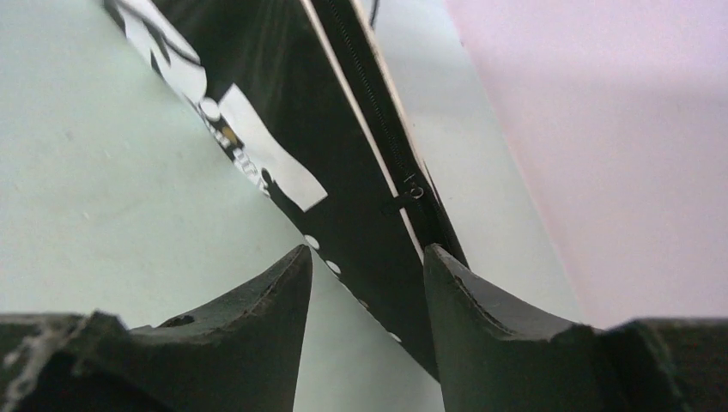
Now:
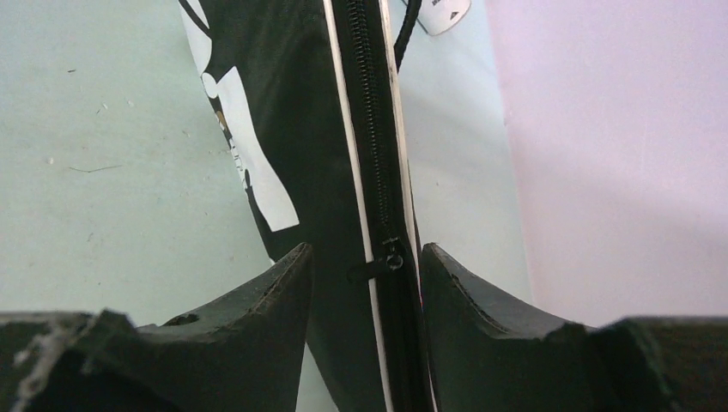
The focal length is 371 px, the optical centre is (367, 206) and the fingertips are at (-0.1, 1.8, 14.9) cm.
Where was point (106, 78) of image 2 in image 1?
[99, 131]
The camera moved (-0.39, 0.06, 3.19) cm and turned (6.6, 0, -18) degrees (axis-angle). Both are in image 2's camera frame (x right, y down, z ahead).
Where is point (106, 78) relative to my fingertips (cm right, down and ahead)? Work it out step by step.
In image 1: (99, 131)
Lens distortion: small
With the camera's turn undone = (99, 131) rotated by (-6.6, 0, 18) degrees = (135, 98)
Parallax in x = 135 - 106 = 29 px
Pixels from centre = 135 - 367 = -232 px
Depth = (focal length × move right - pixels from centre × move ahead) / parallax = (371 × (-0.39) - (-232) × 3.19) / 29 = (-144.69 - (-740.08)) / 29 = 595.39 / 29 = 20.5 cm
Right of the camera ≈ -14.6 cm
Down from the camera ≈ -7.2 cm
From the fingertips = (right, down, depth) - fingertips = (-14.6, -7.2, 20.5) - (-0.1, 1.8, 14.9) = (-14.5, -9.0, 5.6) cm
Between the fingers? no
